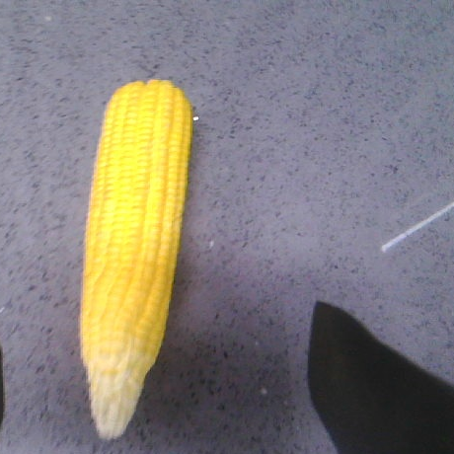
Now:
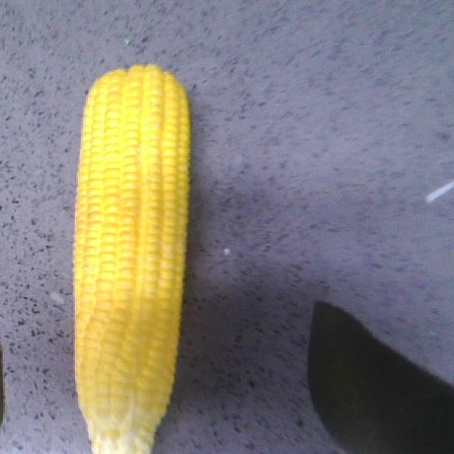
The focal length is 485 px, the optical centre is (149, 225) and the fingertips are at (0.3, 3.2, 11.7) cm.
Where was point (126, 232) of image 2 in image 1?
[136, 207]
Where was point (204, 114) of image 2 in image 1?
[200, 131]
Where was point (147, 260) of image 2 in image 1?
[151, 231]
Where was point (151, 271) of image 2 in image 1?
[154, 240]
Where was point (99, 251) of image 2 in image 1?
[111, 221]
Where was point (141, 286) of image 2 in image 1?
[144, 252]
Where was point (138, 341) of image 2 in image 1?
[139, 296]
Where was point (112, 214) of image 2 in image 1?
[125, 192]
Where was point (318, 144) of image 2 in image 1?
[292, 164]
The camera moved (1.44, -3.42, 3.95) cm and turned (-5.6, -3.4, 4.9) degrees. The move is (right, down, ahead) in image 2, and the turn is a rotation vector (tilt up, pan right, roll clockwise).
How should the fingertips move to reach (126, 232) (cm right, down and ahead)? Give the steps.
In image 1: (136, 207)
Lens distortion: small
Without the rotation = (136, 207) rotated by (5.6, 3.4, -4.9) degrees = (161, 159)
Disparity in y = 159 - 232 = -73 px
Pixels from centre = 159 - 225 = -66 px
Depth = (focal length · move down - pixels from centre · move ahead) / disparity = (485 · (-3.42) - (-66) · 3.95) / (-73) = (-1658.7 - (-260.7)) / (-73) = -1398 / (-73) = 19.2 cm
Right of the camera = (x - centre x) · depth / focal length = (126 - 149) · 19.2 / 485 = -0.9 cm
Down from the camera = (y - centre y) · depth / focal length = (232 - 225) · 19.2 / 485 = 0.3 cm
Offset = (right, down, depth) - fingertips = (-0.9, 0.3, 19.2) - (0.3, 3.2, 11.7) = (-1.2, -2.9, 7.5) cm
Between the fingers? no
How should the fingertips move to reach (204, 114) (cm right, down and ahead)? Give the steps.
In image 1: (200, 131)
Lens distortion: small
Without the rotation = (200, 131) rotated by (5.6, 3.4, -4.9) degrees = (220, 74)
Disparity in y = 74 - 114 = -40 px
Pixels from centre = 74 - 225 = -151 px
Depth = (focal length · move down - pixels from centre · move ahead) / disparity = (485 · (-3.42) - (-151) · 3.95) / (-40) = (-1658.7 - (-596.45)) / (-40) = -1062.25 / (-40) = 26.6 cm
Right of the camera = (x - centre x) · depth / focal length = (204 - 149) · 26.6 / 485 = 3.0 cm
Down from the camera = (y - centre y) · depth / focal length = (114 - 225) · 26.6 / 485 = -6.1 cm
Offset = (right, down, depth) - fingertips = (3.0, -6.1, 26.6) - (0.3, 3.2, 11.7) = (2.7, -9.3, 14.9) cm
Between the fingers? no
